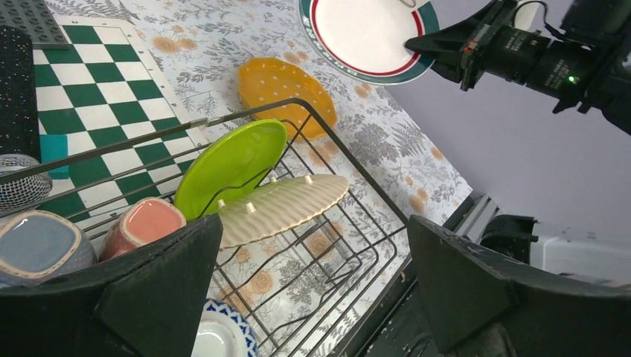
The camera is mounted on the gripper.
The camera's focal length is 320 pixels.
Is the gripper's left side, from the camera's view, the side facing the pink mug?
A: no
B: yes
B
If this photo were flipped vertically, which side would the pink mug be on, left or right?
A: left
B: right
A
